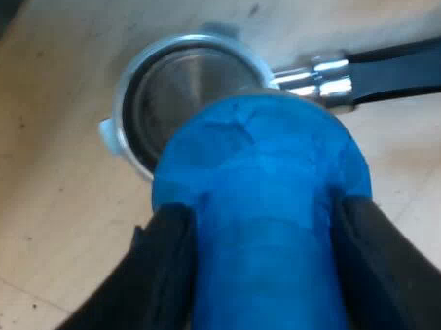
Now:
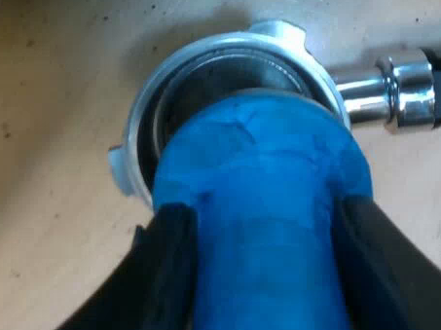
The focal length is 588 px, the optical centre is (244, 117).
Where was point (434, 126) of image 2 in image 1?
[353, 108]
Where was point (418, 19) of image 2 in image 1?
[338, 32]
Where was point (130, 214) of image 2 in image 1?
[122, 187]
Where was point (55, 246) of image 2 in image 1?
[59, 215]
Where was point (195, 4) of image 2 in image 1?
[166, 23]
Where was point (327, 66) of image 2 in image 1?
[268, 65]
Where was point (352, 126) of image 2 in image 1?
hidden
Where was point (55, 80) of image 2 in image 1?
[60, 82]
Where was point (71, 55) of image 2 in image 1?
[73, 63]
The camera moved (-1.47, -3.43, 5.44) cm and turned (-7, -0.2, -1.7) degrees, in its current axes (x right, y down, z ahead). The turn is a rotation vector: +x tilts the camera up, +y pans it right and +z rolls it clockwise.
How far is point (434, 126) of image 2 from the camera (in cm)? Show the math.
Same point in image 1: (353, 108)
Lens distortion: small
With the camera's turn undone = (353, 108) rotated by (7, 0.2, 1.7) degrees = (357, 39)
Parallax in y = 39 - 126 = -87 px
Pixels from centre = 39 - 117 = -78 px
Depth = (focal length * move down - pixels from centre * move ahead) / parallax = (588 * (-3.43) - (-78) * 5.44) / (-87) = (-2016.84 - (-424.32)) / (-87) = -1592.52 / (-87) = 18.3 cm
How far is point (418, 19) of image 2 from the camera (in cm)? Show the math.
Same point in image 1: (338, 32)
Lens distortion: small
With the camera's turn undone = (338, 32) rotated by (7, 0.2, 1.7) degrees = (346, -40)
Parallax in x = 346 - 418 = -72 px
Pixels from centre = 346 - 244 = 102 px
Depth = (focal length * move right - pixels from centre * move ahead) / parallax = (588 * (-1.47) - 102 * 5.44) / (-72) = (-864.36 - 554.88) / (-72) = -1419.24 / (-72) = 19.7 cm
